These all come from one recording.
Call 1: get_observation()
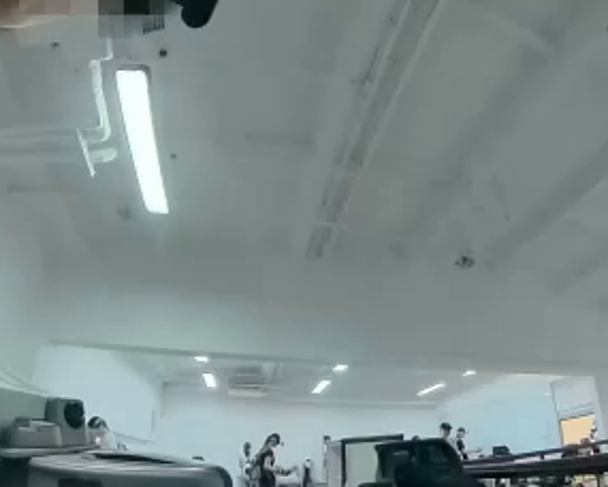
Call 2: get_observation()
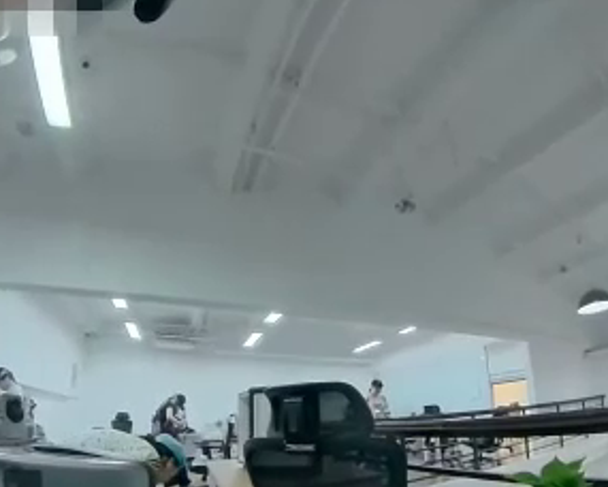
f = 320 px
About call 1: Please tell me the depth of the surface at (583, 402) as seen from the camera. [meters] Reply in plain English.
The surface at (583, 402) has a depth from the camera of 3.90 m.
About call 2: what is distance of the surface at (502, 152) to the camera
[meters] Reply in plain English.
The distance from the camera to the surface at (502, 152) is 3.31 m.
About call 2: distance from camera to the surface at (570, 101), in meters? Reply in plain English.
The camera sees the surface at (570, 101) at a depth of 2.61 m.
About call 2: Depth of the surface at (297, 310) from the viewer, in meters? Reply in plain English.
From where the picture was taken, the surface at (297, 310) is about 3.45 m away.
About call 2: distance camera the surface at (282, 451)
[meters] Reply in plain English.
The surface at (282, 451) sits 0.78 m from the camera.
